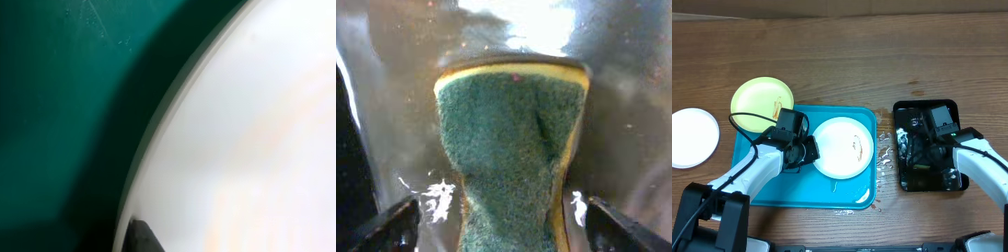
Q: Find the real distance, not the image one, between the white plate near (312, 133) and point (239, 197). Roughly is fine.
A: 3 cm
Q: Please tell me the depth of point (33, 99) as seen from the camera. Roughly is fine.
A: 7 cm
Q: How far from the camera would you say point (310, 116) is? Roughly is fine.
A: 11 cm
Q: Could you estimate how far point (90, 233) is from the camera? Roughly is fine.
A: 8 cm
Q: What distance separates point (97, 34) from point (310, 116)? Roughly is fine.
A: 7 cm
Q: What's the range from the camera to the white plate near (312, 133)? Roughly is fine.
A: 11 cm
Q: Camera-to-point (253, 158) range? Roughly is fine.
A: 11 cm
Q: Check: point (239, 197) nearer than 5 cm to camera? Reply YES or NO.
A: NO
